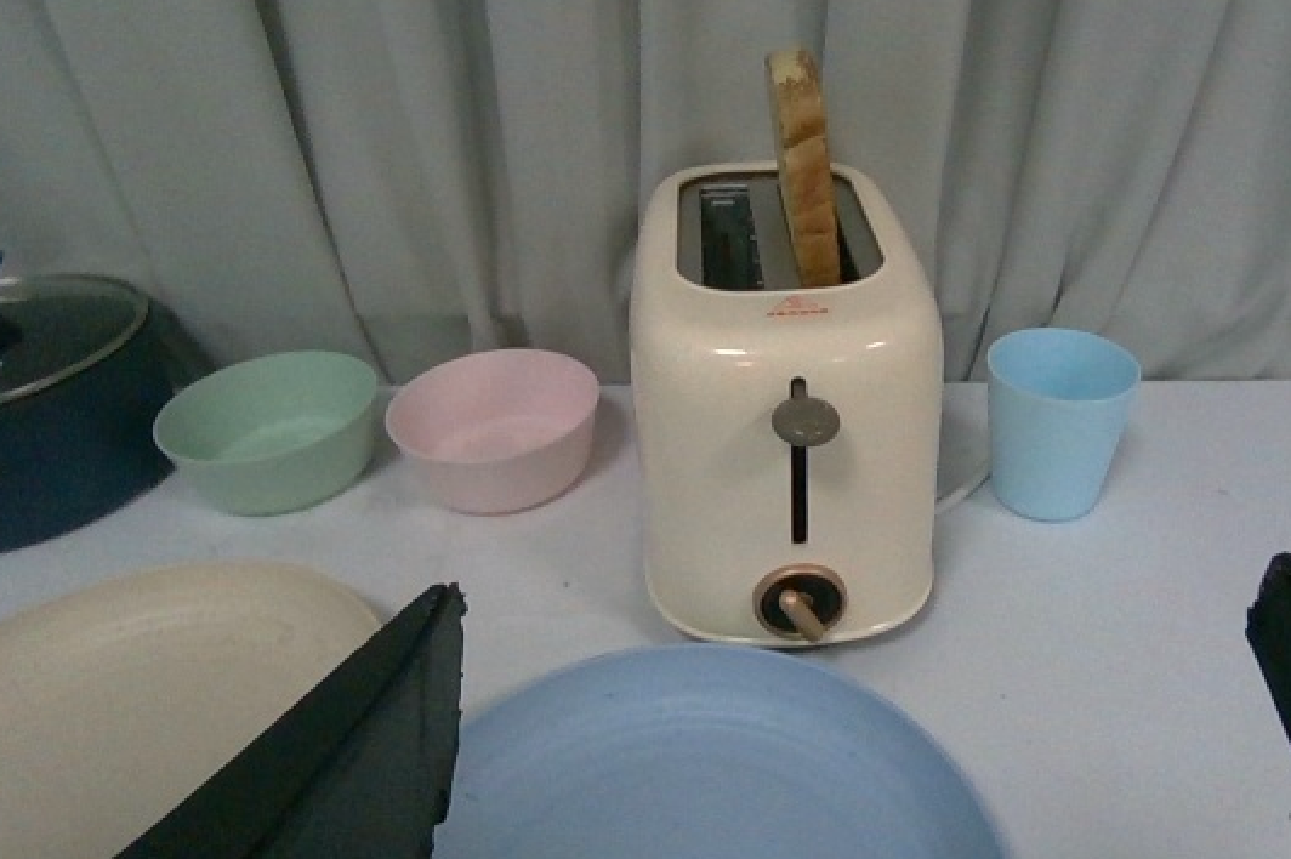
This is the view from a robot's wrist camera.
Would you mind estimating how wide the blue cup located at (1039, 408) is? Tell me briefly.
The blue cup located at (1039, 408): about 6.5 centimeters.
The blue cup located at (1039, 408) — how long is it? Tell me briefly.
10.3 centimeters.
